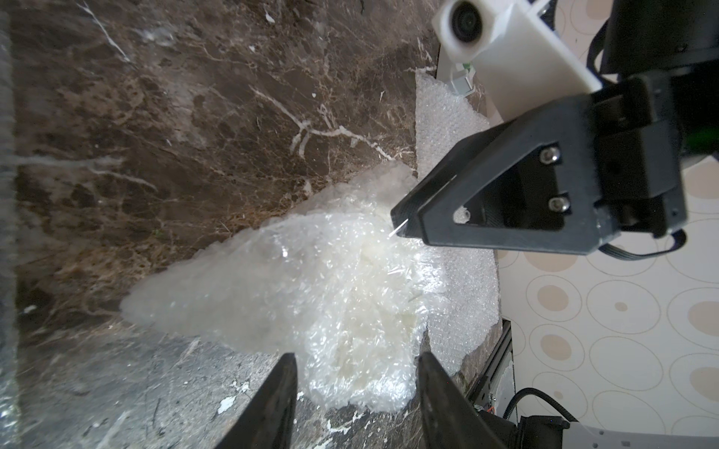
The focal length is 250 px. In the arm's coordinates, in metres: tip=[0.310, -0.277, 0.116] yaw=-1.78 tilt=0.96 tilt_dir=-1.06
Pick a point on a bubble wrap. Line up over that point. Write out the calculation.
Bubble wrap: pixel (460, 324)
Spot straight below the gripper: (240, 318)
Error right in the image ≈ 0.355 m
Error up in the image ≈ -0.072 m
Image right, in the arm's axes = (cos(yaw), sin(yaw)) = (cos(-1.78), sin(-1.78)) = (-0.208, -0.978)
Image up, in the arm's axes = (-sin(yaw), cos(yaw)) = (0.978, -0.208)
Move = error right · image right + error up · image up = 0.355 · (-0.208, -0.978) + (-0.072) · (0.978, -0.208) = (-0.144, -0.332) m
New position = tip + move = (0.310, -0.277) + (-0.144, -0.332) = (0.166, -0.609) m
Distance to move = √((-0.144)² + (-0.332)²) = 0.362 m
Lined up to begin with (within 0.02 m)? 0.362 ≥ 0.02, so no
